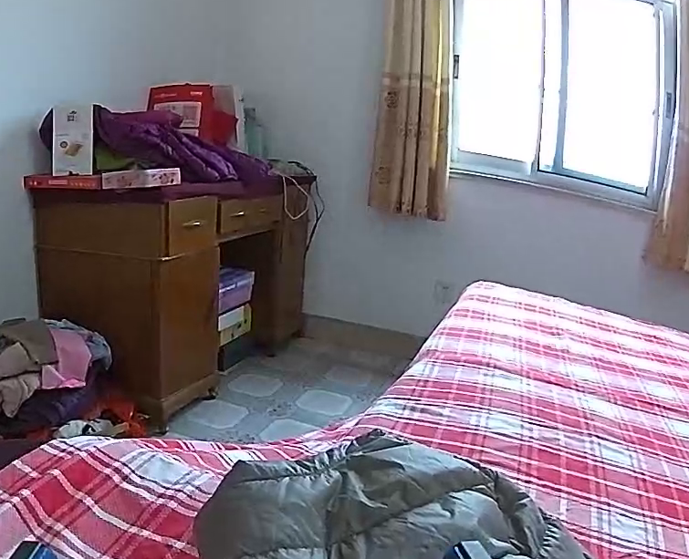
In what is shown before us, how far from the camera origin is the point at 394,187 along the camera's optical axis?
2.31m

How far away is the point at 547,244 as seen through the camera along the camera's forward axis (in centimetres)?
224.0

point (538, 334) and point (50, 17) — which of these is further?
point (50, 17)

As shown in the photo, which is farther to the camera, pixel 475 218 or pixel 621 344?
pixel 475 218

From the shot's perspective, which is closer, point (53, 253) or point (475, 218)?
point (53, 253)

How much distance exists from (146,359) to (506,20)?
2.00 m

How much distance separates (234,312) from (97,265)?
61.4 centimetres

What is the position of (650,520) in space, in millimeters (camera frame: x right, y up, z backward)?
(348, -237, -511)

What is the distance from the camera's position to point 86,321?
5.464 ft

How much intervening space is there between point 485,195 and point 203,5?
1.51 m

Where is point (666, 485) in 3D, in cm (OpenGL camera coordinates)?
(41.2, -22.5, -58.3)

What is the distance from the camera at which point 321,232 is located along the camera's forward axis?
255.0 cm

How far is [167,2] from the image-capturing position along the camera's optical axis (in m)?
2.12

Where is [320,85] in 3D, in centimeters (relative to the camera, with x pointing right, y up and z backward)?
(-7.7, 87.9, -243.3)

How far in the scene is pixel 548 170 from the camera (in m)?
2.26

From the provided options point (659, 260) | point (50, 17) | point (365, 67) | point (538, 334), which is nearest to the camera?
point (538, 334)

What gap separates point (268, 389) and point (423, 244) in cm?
92.6

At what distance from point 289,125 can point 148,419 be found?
4.907 ft

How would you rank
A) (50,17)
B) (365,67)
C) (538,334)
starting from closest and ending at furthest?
1. (538,334)
2. (50,17)
3. (365,67)

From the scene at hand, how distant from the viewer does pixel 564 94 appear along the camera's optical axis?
7.122 ft

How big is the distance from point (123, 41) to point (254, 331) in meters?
1.31

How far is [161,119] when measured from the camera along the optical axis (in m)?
1.75

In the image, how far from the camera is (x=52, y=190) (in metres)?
1.61
